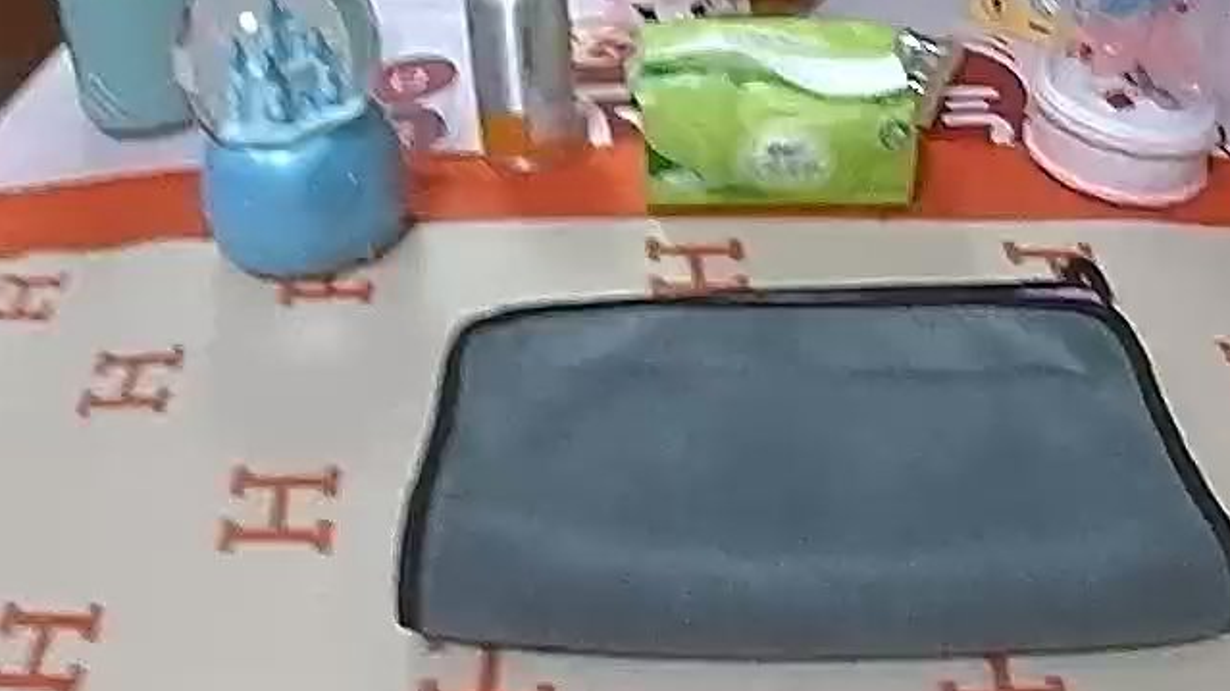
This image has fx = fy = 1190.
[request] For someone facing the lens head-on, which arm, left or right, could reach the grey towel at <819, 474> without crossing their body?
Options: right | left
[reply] left
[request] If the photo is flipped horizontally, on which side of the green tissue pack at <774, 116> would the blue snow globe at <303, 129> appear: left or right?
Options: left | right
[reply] right
